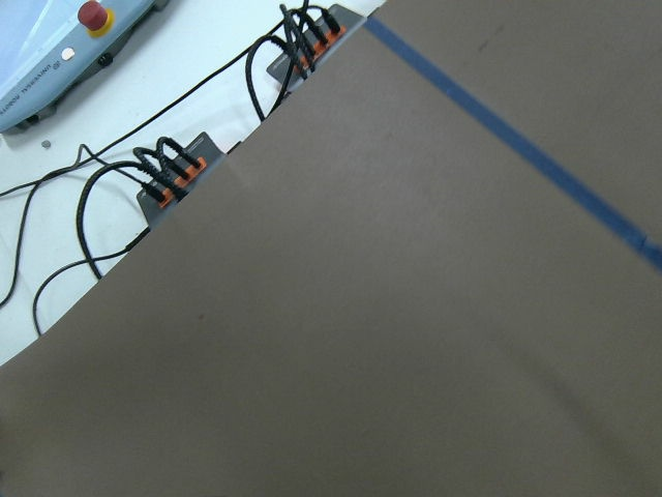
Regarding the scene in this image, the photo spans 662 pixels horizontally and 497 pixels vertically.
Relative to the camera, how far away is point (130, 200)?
0.491 meters

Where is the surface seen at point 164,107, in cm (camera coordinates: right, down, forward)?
(-17.9, -15.0, 51.2)

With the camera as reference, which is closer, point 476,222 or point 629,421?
point 629,421

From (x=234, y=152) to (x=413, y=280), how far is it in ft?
0.527

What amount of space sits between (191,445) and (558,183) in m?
0.266

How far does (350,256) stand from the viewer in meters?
0.296

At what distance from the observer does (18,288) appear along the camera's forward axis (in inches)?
20.02

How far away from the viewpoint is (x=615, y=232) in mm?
256

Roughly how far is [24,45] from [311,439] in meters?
0.531

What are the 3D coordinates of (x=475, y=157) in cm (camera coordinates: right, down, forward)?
(8.7, -5.4, 29.0)

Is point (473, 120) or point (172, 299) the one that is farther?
point (172, 299)

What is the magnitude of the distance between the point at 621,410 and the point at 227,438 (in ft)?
0.701

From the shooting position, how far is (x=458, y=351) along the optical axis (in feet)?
0.860

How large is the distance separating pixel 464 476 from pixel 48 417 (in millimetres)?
275

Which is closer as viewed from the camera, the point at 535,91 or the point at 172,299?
the point at 535,91

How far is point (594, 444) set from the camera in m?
0.233

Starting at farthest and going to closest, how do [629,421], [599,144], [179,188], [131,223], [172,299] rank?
[131,223] > [179,188] > [172,299] > [599,144] > [629,421]

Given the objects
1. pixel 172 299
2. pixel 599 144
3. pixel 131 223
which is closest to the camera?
pixel 599 144

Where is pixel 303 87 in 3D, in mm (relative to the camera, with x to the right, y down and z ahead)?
(-21, -114, 342)

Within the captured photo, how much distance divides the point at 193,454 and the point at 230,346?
2.62 inches

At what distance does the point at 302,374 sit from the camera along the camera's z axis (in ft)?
0.929

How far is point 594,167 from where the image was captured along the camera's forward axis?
0.268 meters

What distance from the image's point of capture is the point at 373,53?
332 millimetres
